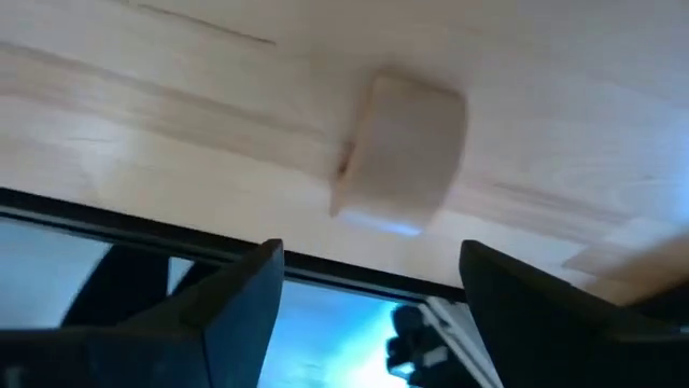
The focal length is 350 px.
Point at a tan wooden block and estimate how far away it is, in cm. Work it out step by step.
Pixel: (401, 151)
Opposite edges: (378, 228), (427, 82)
Span in pixels = √((427 − 378)² + (228 − 82)²) = 154 px
Actual span ≈ 5.3 cm
Distance = focal length × actual span ÷ span in pixels = 350 × 5.3 ÷ 154 = 12.0 cm
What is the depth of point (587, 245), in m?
0.171
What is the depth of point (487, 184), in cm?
14.6
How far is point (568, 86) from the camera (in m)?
0.111
